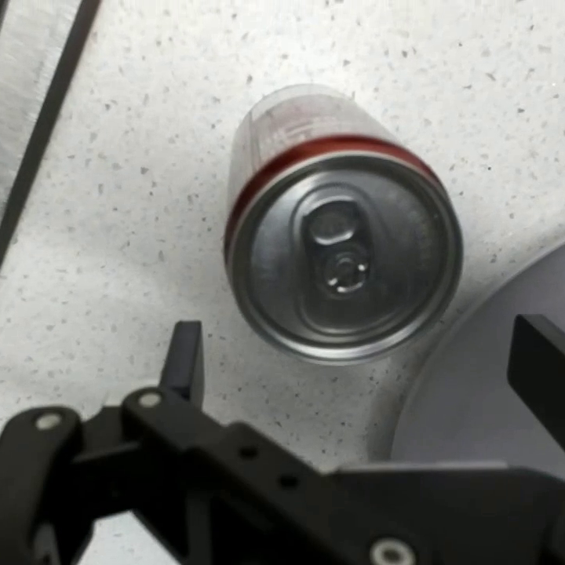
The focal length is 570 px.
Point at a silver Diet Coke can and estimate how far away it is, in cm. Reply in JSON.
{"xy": [343, 246], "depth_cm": 13.0}
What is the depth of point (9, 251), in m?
0.24
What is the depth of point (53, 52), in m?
0.21
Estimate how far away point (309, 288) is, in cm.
13.5
